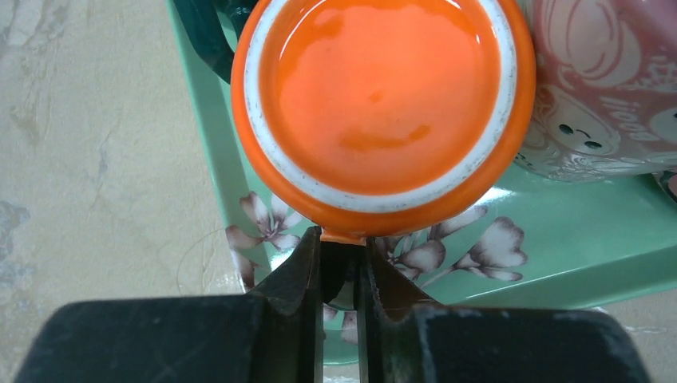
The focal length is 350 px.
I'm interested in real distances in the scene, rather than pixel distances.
How far is it from the spot at (222, 183) over to the spot at (66, 283)? Somewhere around 13.4 cm.
Depth to the spot at (484, 173), please. About 9.0 cm.
Which is more close to camera, the spot at (66, 283) or the spot at (579, 242)? The nearer one is the spot at (579, 242).
Estimate how far from the lens the spot at (649, 52) is. It's roughly 6.3 cm from the lens.
Estimate the camera's range to the spot at (335, 71). Roughly 9.9 cm from the viewpoint.
what is distance between the spot at (484, 173) and the spot at (239, 97) About 7.2 cm.
Find the depth of the spot at (222, 183). I'd estimate 18.3 cm.
How far does the camera sit from the spot at (239, 97)? The depth is 10.0 cm.
